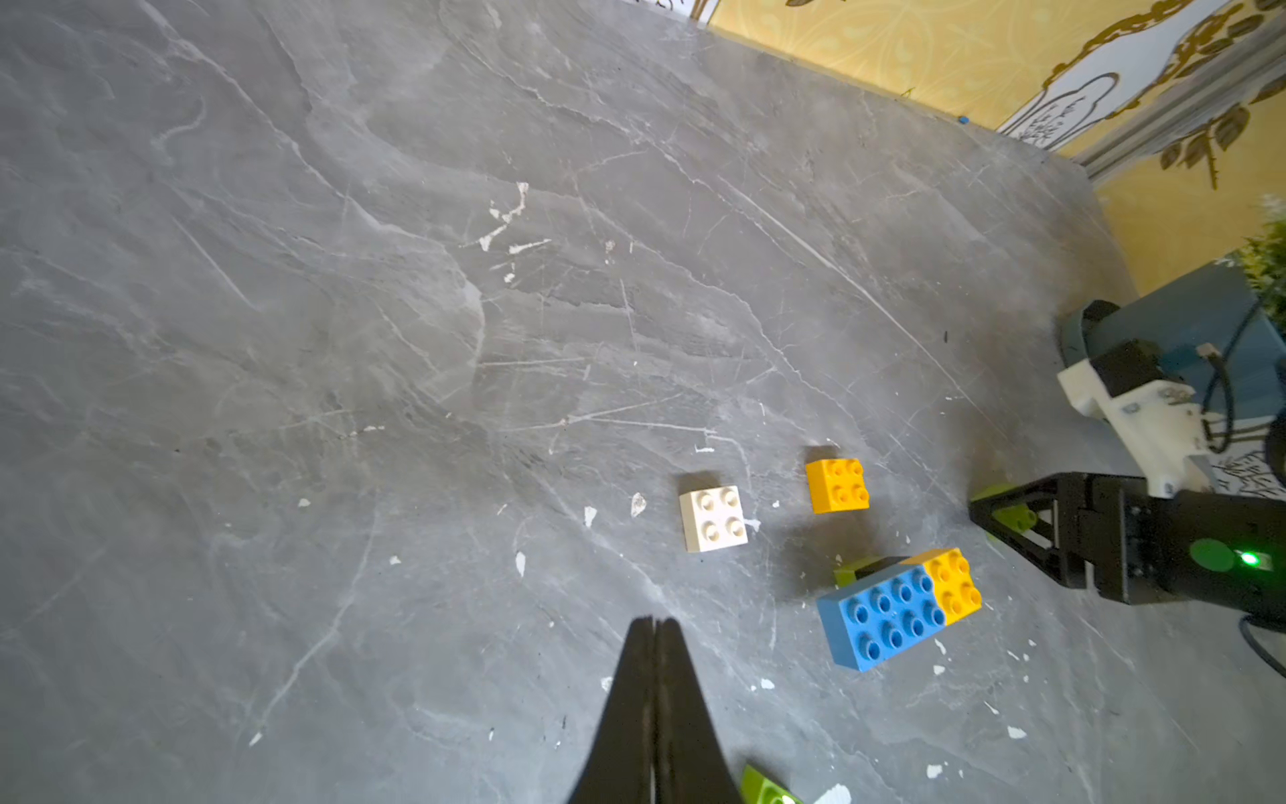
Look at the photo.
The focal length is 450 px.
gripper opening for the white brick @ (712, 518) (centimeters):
3.6
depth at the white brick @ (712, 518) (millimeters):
260
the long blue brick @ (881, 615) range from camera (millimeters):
231
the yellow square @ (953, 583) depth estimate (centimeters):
25.3
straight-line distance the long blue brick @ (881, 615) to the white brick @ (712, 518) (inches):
3.8
